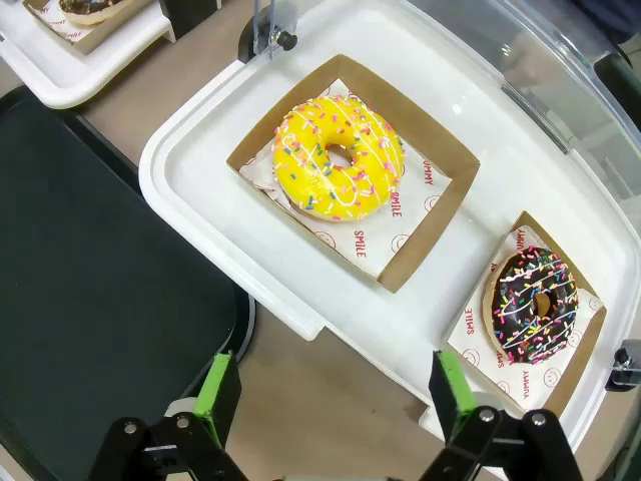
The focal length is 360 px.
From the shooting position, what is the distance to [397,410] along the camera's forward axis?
0.828ft

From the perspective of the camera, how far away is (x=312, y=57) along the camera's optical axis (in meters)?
0.287

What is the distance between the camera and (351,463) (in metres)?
0.240

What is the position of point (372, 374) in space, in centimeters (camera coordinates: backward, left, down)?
(-25.4, -3.8, 9.3)

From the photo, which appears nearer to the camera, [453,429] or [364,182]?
[453,429]

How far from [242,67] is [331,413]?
269 mm

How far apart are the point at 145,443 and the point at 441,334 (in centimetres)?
22.7

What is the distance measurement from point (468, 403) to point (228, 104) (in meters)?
0.250

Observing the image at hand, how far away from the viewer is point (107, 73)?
23.6 centimetres

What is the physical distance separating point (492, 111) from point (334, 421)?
310mm

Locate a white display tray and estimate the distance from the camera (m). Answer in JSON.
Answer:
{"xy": [301, 302], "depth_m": 0.231}

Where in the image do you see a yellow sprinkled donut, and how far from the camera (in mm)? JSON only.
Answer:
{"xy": [340, 161], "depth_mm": 256}

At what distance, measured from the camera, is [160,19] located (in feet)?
0.818

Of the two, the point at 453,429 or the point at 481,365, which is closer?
the point at 453,429

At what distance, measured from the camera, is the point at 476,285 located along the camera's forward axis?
0.266 m

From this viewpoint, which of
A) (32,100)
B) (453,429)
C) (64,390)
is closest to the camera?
(453,429)

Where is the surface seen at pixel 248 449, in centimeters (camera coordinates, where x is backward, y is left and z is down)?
(-23.2, 5.3, 14.7)

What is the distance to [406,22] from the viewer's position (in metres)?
0.308

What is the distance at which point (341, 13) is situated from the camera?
293 millimetres
